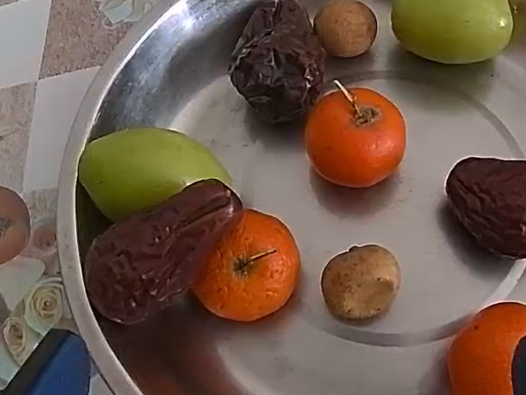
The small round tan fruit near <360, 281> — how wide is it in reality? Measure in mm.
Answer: 26 mm
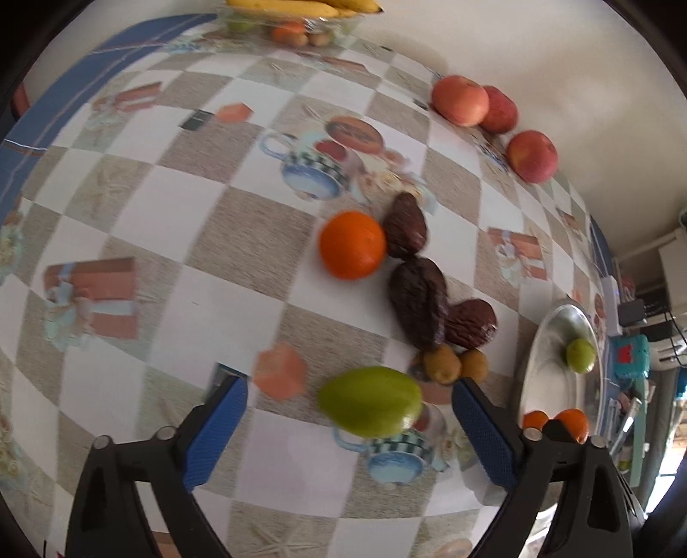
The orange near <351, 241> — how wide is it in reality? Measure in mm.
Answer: 37 mm
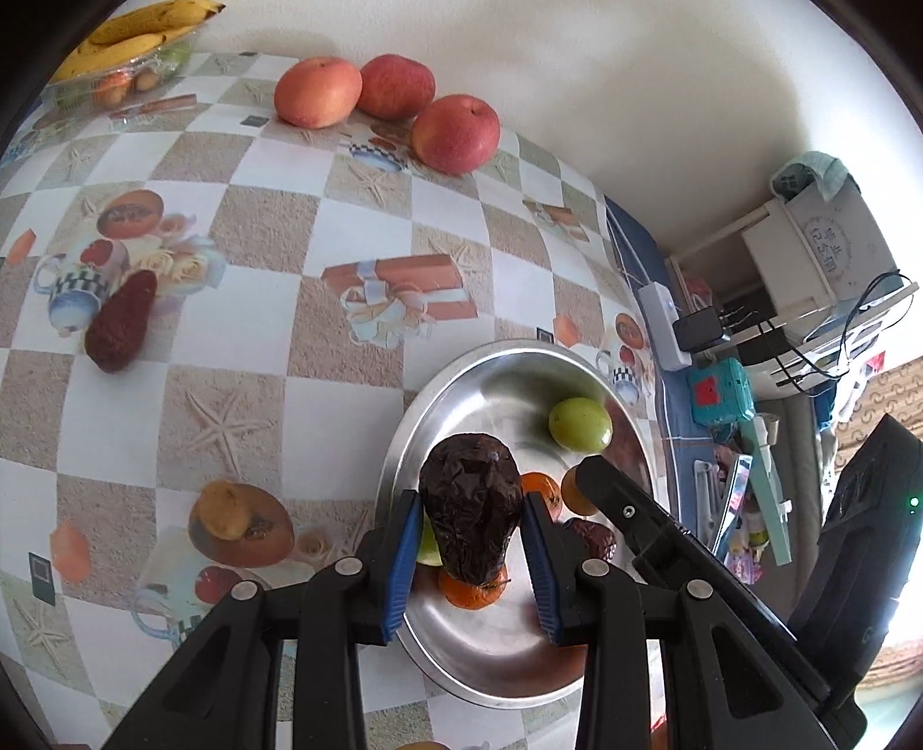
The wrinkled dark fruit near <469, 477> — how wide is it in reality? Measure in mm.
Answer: 30 mm
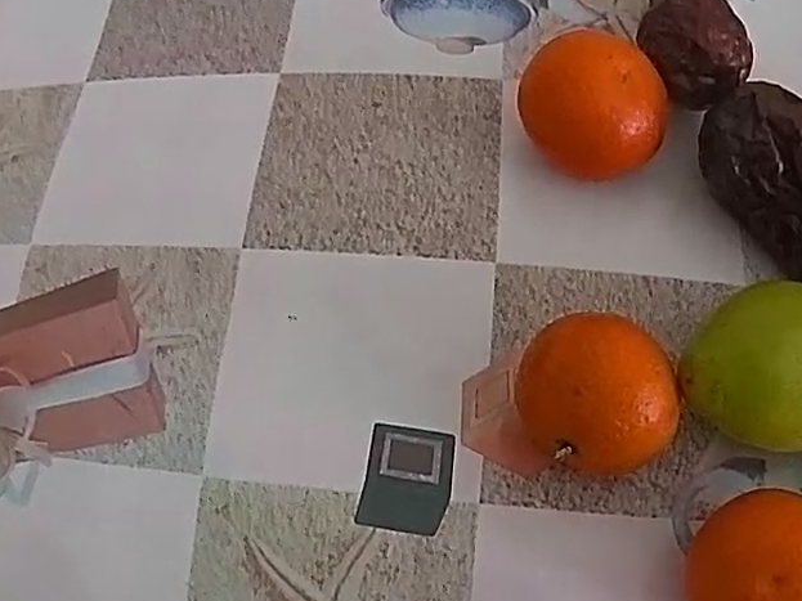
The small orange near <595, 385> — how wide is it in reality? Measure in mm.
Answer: 34 mm
